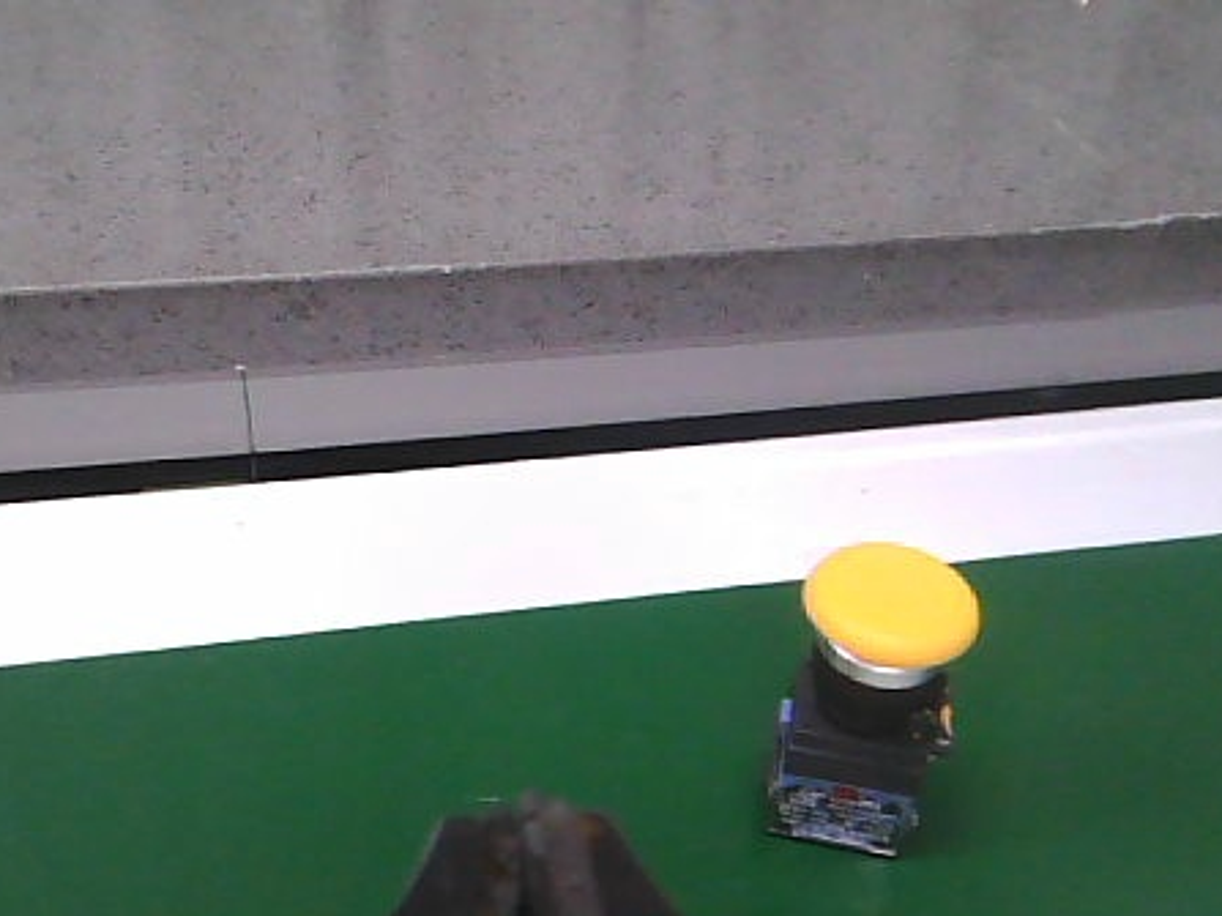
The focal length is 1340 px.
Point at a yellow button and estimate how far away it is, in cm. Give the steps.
Position in the image: (898, 608)
Edges: (805, 607), (977, 607)
Size in pixels = 977 − 805 = 172 px
True size ≈ 3.7 cm
Depth = focal length × true size ÷ size in pixels = 1340 × 3.7 ÷ 172 = 28.8 cm
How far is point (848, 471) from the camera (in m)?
0.574
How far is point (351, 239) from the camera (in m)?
0.517
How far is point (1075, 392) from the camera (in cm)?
62.0
